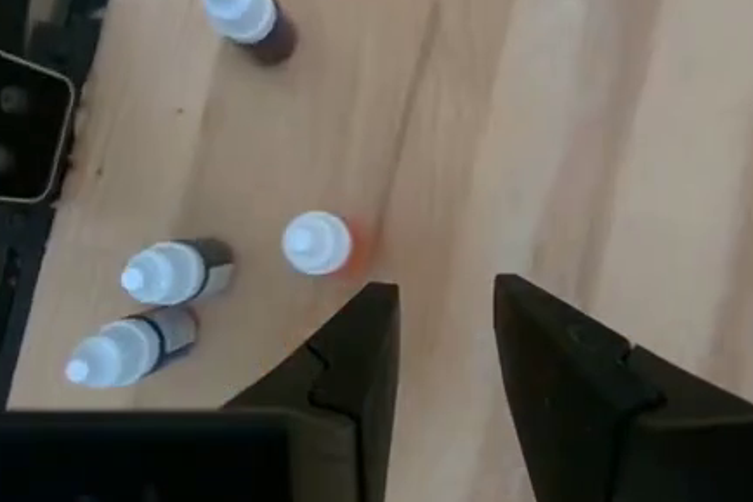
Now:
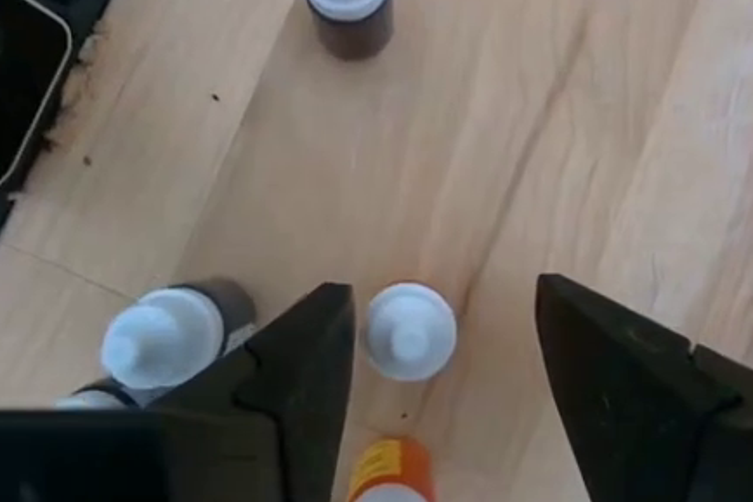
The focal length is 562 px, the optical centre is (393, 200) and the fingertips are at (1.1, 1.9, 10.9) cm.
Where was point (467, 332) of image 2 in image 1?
[383, 234]
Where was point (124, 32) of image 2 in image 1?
[107, 76]
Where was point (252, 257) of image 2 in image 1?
[225, 215]
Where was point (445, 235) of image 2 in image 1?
[359, 173]
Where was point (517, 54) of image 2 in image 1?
[391, 37]
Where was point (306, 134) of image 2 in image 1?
[248, 124]
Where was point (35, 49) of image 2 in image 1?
[50, 100]
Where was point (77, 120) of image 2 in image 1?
[86, 145]
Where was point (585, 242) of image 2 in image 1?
[460, 160]
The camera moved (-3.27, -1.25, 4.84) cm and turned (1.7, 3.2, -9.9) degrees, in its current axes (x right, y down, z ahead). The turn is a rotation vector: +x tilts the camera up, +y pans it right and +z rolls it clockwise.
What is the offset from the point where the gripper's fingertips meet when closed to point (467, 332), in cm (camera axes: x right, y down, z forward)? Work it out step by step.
Match in image 1: (383, 234)
Lens distortion: small
Without the rotation = (383, 234) rotated by (-1.7, -3.2, 9.9) degrees = (344, 246)
Parallax in x = 344 − 467 = -123 px
Pixels from centre = 344 − 393 = -49 px
Depth = (focal length × move right − pixels from centre × move ahead) / parallax = (562 × (-3.27) − (-49) × 4.84) / (-123) = (-1837.74 − (-237.16)) / (-123) = -1600.58 / (-123) = 13.0 cm
Right of the camera = (x − centre x) × depth / focal length = (467 − 393) × 13.0 / 562 = 1.7 cm
Down from the camera = (y − centre y) × depth / focal length = (332 − 200) × 13.0 / 562 = 3.1 cm
From the fingertips = (right, down, depth) − fingertips = (1.7, 3.1, 13.0) − (1.1, 1.9, 10.9) = (0.6, 1.2, 2.1) cm
Would closing now pinch that exact spot? no
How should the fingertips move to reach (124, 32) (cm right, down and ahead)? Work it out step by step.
Match in image 1: (107, 76)
Lens distortion: small
Without the rotation = (107, 76) rotated by (-1.7, -3.2, 9.9) degrees = (94, 39)
Parallax in x = 94 − 124 = -30 px
Pixels from centre = 94 − 393 = -299 px
Depth = (focal length × move right − pixels from centre × move ahead) / parallax = (562 × (-3.27) − (-299) × 4.84) / (-30) = (-1837.74 − (-1447.16)) / (-30) = -390.58 / (-30) = 13.0 cm
Right of the camera = (x − centre x) × depth / focal length = (124 − 393) × 13.0 / 562 = -6.2 cm
Down from the camera = (y − centre y) × depth / focal length = (32 − 200) × 13.0 / 562 = -3.9 cm
From the fingertips = (right, down, depth) − fingertips = (-6.2, -3.9, 13.0) − (1.1, 1.9, 10.9) = (-7.3, -5.8, 2.1) cm
Would closing now pinch that exact spot? no
